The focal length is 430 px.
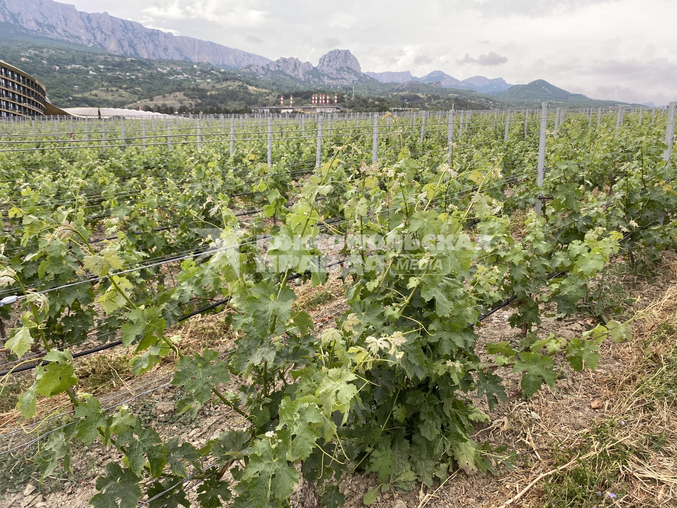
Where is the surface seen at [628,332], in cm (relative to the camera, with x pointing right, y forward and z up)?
(156, 230, -42)

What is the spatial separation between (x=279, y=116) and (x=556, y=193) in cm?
3795

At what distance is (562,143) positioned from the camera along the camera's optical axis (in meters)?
6.98

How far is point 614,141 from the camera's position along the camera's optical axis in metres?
7.70

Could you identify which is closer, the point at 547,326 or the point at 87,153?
the point at 547,326

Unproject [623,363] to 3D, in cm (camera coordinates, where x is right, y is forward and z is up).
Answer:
(221, 332, -85)

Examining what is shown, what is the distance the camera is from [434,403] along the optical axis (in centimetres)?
231

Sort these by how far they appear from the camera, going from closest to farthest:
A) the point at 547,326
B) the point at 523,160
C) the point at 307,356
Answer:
the point at 307,356 → the point at 547,326 → the point at 523,160

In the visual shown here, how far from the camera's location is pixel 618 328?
2277 mm

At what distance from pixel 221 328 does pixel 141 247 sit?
128 centimetres

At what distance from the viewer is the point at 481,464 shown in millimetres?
2402

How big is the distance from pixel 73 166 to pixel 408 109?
1054 inches

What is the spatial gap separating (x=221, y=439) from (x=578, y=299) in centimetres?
284

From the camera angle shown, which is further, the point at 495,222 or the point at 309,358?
the point at 495,222

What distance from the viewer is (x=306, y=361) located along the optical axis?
1.95 meters

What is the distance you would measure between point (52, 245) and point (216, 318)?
1.87m

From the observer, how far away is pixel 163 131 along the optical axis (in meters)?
20.1

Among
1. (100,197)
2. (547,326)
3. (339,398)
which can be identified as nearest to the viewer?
(339,398)

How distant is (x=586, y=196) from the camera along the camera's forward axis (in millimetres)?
4746

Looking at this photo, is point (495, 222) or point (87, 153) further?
point (87, 153)

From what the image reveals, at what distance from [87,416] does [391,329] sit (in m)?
1.24

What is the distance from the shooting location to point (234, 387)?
3.37 m

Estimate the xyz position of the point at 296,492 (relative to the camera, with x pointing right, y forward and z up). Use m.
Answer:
(-0.24, 2.43, -1.35)
